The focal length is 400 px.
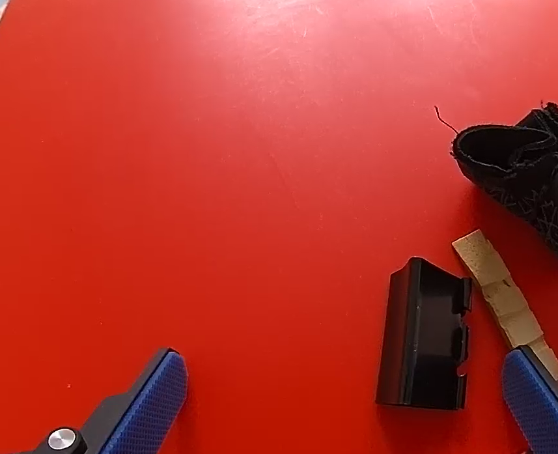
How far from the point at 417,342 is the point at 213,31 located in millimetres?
177

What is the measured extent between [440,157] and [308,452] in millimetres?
111

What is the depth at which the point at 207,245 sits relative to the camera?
5.31 inches

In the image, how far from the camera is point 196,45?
7.35 inches

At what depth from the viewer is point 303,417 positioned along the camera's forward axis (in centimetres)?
10.6

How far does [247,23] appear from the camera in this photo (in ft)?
0.62

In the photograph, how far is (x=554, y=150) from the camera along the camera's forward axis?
0.09 meters

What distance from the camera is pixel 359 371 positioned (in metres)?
0.11

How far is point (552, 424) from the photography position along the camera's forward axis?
0.223ft

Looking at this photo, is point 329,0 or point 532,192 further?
point 329,0

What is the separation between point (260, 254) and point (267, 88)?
7.6cm

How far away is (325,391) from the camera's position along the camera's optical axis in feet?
0.36

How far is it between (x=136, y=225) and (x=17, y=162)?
93 millimetres

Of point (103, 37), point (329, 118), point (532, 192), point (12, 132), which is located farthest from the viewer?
point (103, 37)

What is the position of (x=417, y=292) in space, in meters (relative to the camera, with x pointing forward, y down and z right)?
(0.100, 0.017, 0.036)

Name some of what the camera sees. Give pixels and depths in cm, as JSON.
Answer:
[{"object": "red table", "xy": [243, 97], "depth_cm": 16.4}, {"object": "tan cardboard strip", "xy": [504, 299], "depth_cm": 10.7}, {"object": "black plastic tray", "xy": [426, 338], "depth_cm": 9.7}]

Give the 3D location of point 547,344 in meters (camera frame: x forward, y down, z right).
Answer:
(0.102, 0.037, 0.084)

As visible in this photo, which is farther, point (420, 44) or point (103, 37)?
point (103, 37)
